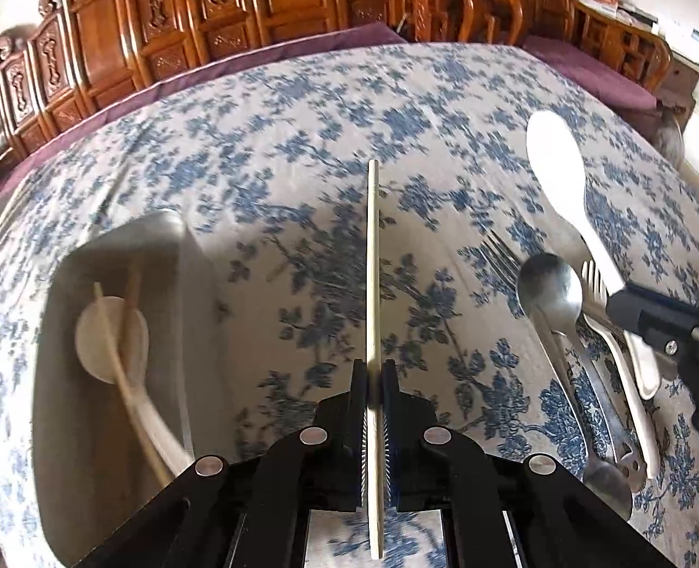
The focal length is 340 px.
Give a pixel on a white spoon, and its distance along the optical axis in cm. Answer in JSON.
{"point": [95, 346], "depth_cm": 17}
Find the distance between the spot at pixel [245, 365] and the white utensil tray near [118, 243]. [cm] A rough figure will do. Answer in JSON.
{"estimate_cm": 12}
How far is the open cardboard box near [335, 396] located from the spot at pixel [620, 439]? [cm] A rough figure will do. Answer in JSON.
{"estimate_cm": null}
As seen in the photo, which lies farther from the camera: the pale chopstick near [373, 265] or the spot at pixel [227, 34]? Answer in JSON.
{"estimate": "spot at pixel [227, 34]"}
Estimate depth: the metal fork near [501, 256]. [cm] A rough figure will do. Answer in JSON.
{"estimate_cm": 21}
